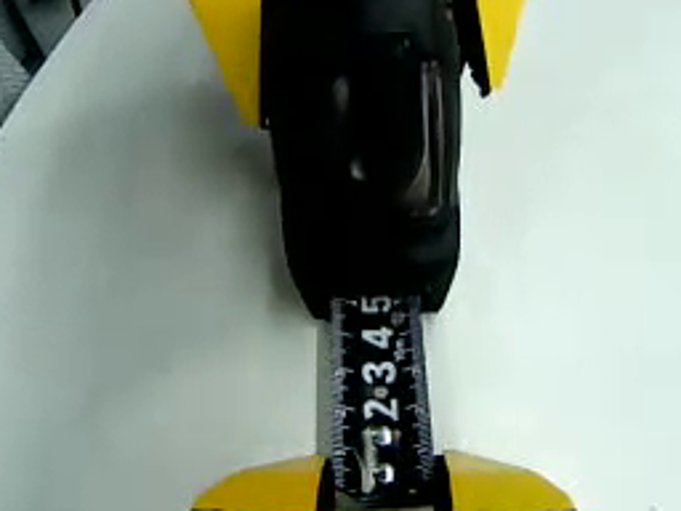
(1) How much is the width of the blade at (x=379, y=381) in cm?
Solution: 2.2 centimetres
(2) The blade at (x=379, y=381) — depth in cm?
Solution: 12.9 centimetres
